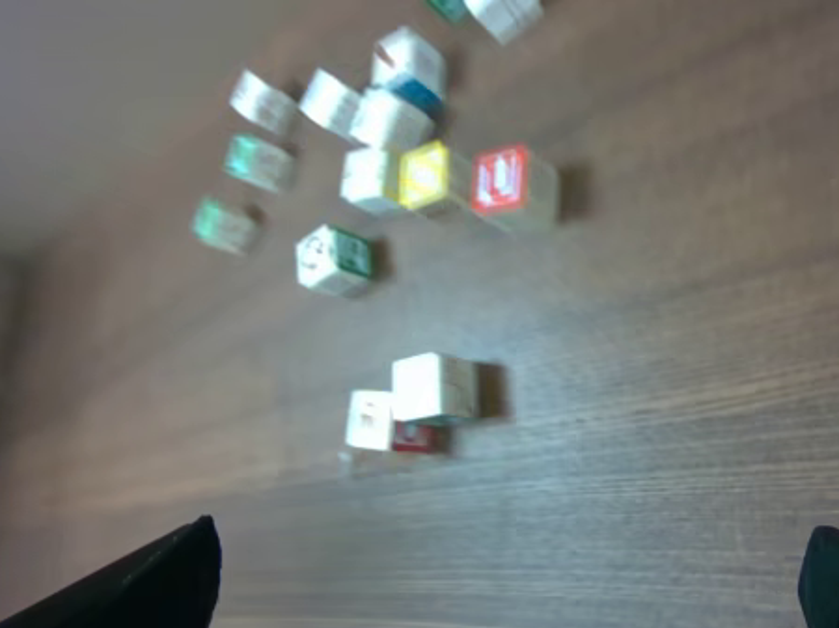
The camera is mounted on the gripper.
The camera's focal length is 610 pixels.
The distance from the camera to the green-faced cube at (224, 226) is 46.1 centimetres.
The green-faced cube at (224, 226) is positioned to the gripper's left.
